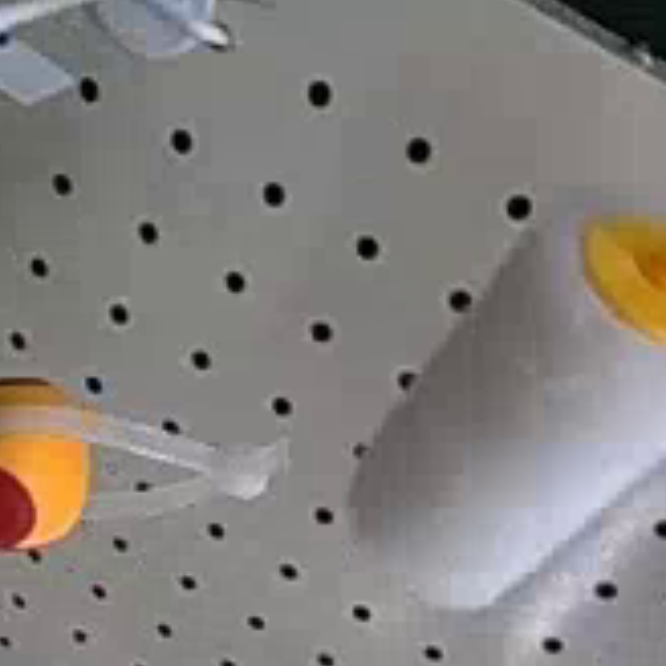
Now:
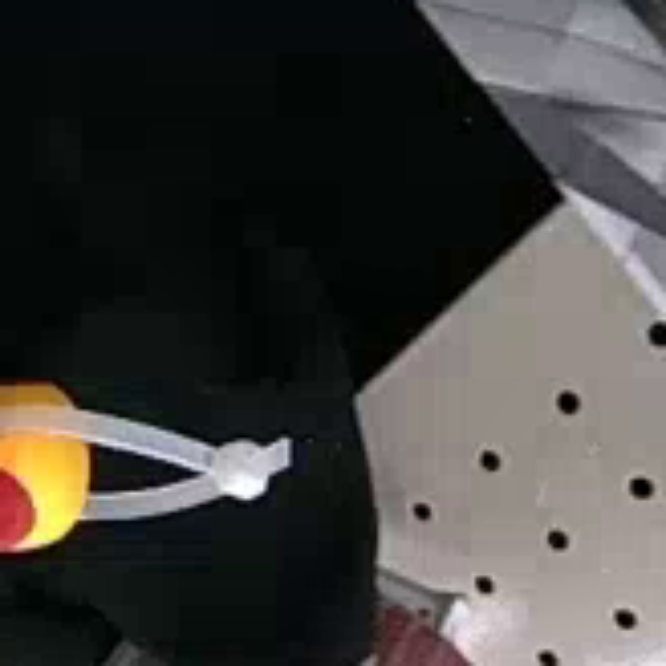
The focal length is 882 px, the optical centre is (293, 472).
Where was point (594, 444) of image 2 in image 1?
out of view
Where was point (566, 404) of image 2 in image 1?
out of view
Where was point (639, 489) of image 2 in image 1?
out of view
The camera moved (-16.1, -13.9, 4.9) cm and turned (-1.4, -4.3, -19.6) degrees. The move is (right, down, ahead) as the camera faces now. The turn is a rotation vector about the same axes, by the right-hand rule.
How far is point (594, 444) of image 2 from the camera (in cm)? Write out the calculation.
Match in image 1: out of view, so can't triangulate
Estimated depth ≈ 23.2 cm
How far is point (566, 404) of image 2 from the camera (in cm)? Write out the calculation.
Match in image 1: out of view, so can't triangulate
Estimated depth ≈ 23.5 cm
